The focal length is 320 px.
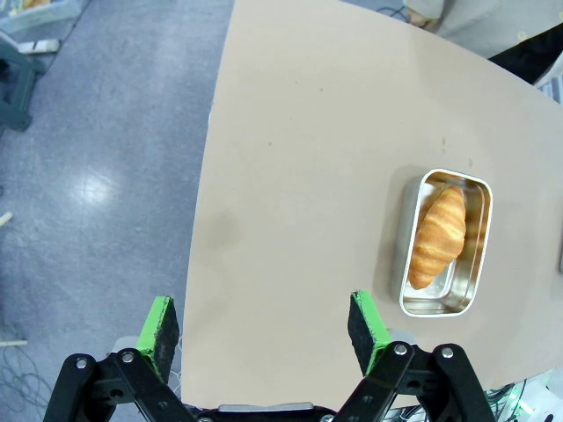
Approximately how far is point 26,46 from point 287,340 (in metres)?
1.729

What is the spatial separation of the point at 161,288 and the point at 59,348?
0.662 meters

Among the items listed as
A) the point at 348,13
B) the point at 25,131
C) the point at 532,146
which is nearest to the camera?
the point at 348,13

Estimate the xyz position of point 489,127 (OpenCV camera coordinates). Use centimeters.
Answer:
(33.6, -14.1, 40.8)

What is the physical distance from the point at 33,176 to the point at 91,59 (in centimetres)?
57.9

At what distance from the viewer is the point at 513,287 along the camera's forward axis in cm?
44.1

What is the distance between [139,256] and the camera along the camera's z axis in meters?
1.218

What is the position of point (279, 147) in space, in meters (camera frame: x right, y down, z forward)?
(0.005, -0.085, 0.376)

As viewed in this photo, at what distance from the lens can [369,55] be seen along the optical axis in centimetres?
37.9

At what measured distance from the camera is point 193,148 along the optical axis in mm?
1212

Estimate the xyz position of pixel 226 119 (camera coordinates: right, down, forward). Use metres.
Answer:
(-0.058, -0.118, 0.366)

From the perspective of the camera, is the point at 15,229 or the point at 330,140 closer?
the point at 330,140

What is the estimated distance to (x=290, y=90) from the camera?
37.2cm

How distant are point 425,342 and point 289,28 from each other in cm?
48.9

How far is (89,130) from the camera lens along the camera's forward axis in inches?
45.38

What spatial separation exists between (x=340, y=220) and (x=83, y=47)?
4.664 ft

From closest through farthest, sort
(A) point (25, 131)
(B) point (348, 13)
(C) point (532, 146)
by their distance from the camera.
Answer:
(B) point (348, 13) < (C) point (532, 146) < (A) point (25, 131)

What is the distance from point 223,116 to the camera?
365 millimetres

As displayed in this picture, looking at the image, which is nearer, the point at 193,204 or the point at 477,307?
the point at 477,307

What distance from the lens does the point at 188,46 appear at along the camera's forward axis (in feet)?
3.853

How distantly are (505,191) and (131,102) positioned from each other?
1.291m

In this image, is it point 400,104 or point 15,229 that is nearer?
point 400,104

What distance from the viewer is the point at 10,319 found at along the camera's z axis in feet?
3.788
